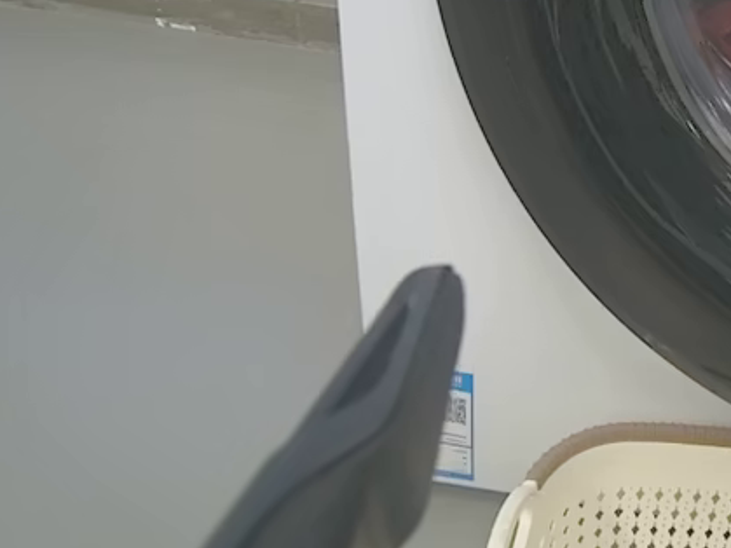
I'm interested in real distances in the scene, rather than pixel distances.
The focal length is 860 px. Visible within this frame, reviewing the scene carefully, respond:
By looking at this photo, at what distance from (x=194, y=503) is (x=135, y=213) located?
0.35 meters

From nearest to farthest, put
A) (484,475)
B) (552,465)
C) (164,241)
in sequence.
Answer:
1. (552,465)
2. (484,475)
3. (164,241)

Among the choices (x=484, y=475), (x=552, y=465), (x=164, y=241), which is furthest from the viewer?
(x=164, y=241)

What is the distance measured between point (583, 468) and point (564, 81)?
236 millimetres

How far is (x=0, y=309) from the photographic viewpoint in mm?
791

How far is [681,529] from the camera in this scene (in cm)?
51.2

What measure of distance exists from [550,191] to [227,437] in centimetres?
35.2

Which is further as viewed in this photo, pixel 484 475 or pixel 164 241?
pixel 164 241

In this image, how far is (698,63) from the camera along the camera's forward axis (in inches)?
15.44

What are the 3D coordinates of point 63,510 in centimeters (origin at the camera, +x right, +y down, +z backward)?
(-17.8, 14.4, -63.8)

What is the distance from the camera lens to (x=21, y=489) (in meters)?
0.66

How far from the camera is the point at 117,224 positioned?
876 millimetres

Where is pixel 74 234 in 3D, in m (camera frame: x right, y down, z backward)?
(-0.246, -0.039, -0.866)

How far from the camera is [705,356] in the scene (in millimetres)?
386

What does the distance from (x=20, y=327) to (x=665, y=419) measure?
514 millimetres

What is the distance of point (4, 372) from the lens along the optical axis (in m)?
0.74

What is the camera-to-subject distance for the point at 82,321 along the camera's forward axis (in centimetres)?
77.6

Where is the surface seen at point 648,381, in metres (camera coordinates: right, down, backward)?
(0.163, 0.067, -0.492)

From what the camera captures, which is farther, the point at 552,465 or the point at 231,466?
the point at 231,466

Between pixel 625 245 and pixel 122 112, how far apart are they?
76.0 centimetres

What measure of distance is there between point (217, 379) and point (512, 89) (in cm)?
40.6

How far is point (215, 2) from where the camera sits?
114.1 cm
